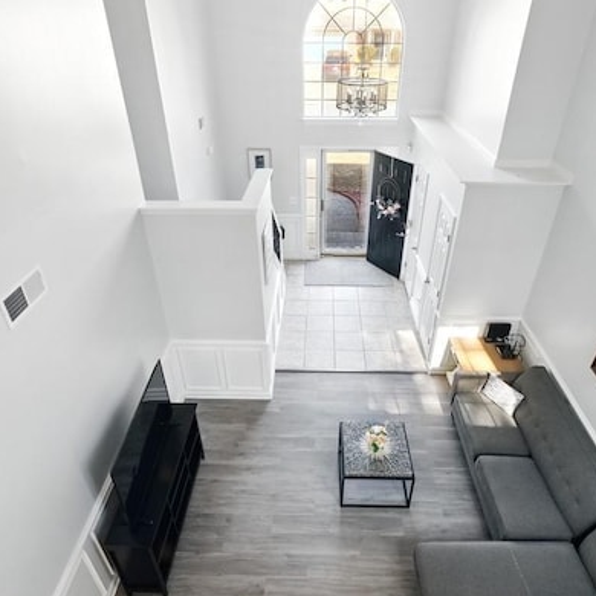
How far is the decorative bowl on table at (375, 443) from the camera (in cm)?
425.8
